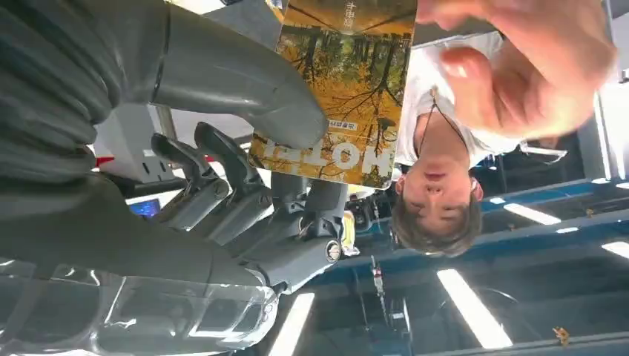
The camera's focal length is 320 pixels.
camera to the spot at pixel <130, 122> distance pls
I need it in metres.
1.29 m.
camera to the spot at pixel <129, 148> distance pls
I need it in metres.
1.24 m.
camera to the spot at pixel <124, 169> distance pls
I need it in metres.
1.26 m.
camera to the spot at pixel <116, 135> distance pls
I need it in metres.
1.24 m.
camera to the spot at pixel <360, 219> distance pls
I need it in metres.
2.25 m.
